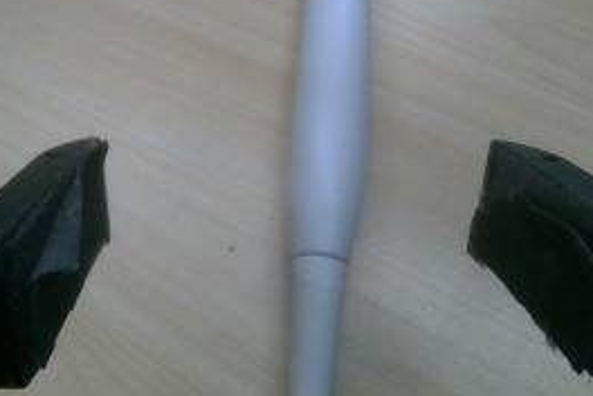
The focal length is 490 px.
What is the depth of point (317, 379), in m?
0.126
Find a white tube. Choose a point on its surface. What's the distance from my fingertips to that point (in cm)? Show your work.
Where the fingertips would meet: pixel (284, 158), depth ≈ 11.2 cm
White tube: pixel (331, 104), depth ≈ 16.1 cm
Forward = object depth − fingertip depth = 16.1 − 11.2 = 4.9 cm
Right of the fingertips ≈ 1.9 cm
Down from the fingertips ≈ -1.5 cm
Distance = √(forward² + right² + down²) = √(4.9² + 1.9² + (-1.5)²) = 5.5 cm
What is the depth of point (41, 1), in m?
0.214
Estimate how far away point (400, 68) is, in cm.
18.7
